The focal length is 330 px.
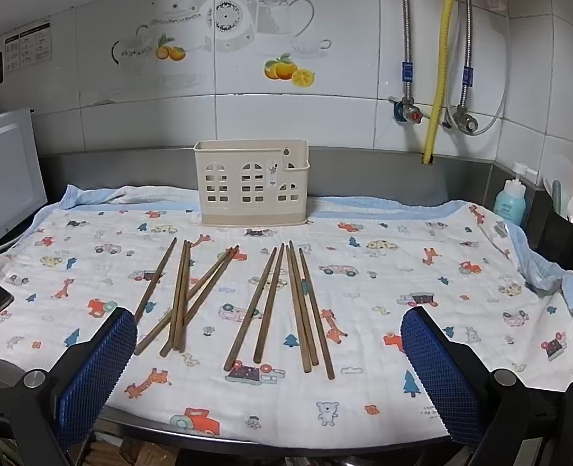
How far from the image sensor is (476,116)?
615 millimetres

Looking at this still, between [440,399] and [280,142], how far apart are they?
0.543m

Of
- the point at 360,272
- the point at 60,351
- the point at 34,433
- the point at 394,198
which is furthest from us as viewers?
the point at 394,198

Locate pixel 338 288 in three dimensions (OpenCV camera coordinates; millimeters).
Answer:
(72, 75, 437)

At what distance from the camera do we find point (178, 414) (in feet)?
0.837

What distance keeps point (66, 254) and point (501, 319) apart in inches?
26.87

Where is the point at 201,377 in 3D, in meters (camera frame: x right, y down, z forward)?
(-0.083, 0.147, 0.299)

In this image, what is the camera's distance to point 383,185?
0.679 meters

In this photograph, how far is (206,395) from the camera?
280 millimetres

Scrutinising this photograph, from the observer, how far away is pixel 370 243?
0.541m

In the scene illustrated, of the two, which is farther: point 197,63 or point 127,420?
point 197,63

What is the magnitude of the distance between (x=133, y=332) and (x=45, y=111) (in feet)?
2.639

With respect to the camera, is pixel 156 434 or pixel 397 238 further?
pixel 397 238

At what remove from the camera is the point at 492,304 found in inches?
15.54

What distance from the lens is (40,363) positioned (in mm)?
272

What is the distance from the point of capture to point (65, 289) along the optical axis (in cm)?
39.1

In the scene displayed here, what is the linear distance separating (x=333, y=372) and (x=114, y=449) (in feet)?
2.746

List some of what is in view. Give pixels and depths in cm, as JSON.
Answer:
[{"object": "cream perforated utensil holder", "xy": [252, 182], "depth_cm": 54.4}]
